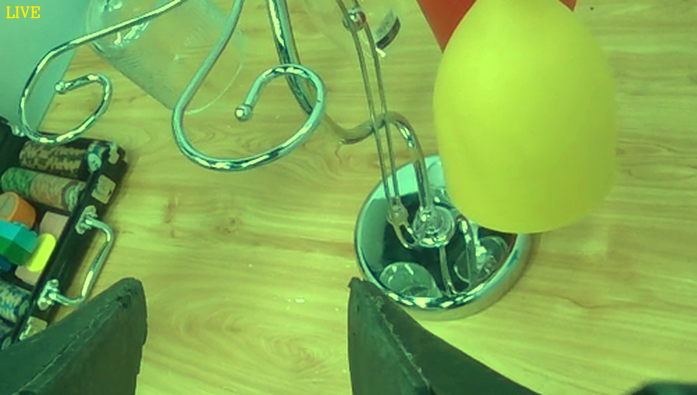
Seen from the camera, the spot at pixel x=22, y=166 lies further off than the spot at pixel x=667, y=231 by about 296 millimetres.
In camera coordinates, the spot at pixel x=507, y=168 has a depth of 269 millimetres.
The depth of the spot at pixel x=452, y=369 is 90 millimetres.
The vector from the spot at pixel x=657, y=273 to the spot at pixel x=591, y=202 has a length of 198 millimetres.
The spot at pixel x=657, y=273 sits 447 millimetres from the camera.
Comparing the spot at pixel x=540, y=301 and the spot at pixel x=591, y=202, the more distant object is the spot at pixel x=540, y=301.
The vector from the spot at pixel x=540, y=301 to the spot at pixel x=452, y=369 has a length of 400 millimetres.
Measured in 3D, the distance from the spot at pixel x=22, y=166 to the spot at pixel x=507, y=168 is 702 millimetres.
